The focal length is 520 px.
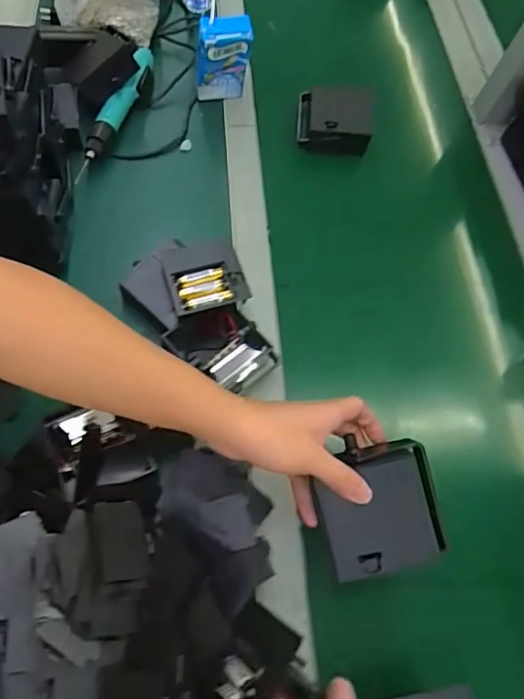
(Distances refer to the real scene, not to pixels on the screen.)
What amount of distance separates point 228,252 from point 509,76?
440 millimetres

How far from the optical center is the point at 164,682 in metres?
0.422

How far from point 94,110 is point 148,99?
8.9cm

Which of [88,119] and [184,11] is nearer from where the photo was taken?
[88,119]

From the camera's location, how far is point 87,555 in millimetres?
440

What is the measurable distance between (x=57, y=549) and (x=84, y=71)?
1.944 feet

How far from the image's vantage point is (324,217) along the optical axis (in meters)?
0.913

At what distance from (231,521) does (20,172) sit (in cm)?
37.1

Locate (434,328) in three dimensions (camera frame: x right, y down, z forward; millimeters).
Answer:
(320, -50, 1053)

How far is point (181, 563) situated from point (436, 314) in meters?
0.743

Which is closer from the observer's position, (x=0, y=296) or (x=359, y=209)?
(x=0, y=296)

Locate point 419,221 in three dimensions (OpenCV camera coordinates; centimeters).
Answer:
(26.8, -22.6, 92.3)

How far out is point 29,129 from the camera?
43.2 centimetres

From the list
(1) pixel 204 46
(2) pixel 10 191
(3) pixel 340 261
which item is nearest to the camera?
(2) pixel 10 191

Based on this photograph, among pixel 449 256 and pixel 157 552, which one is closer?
pixel 157 552

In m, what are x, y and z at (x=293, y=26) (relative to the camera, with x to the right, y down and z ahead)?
(0.074, -0.722, 1.088)

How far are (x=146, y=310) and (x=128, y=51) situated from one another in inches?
14.25

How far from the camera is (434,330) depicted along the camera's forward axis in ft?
3.457

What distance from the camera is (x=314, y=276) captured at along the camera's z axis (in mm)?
1017

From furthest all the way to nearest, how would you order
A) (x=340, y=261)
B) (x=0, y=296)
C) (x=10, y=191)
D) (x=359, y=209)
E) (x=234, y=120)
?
(x=340, y=261)
(x=359, y=209)
(x=234, y=120)
(x=10, y=191)
(x=0, y=296)

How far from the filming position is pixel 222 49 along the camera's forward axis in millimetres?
626

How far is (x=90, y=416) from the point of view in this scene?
50.8 centimetres

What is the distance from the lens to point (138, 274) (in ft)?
1.824
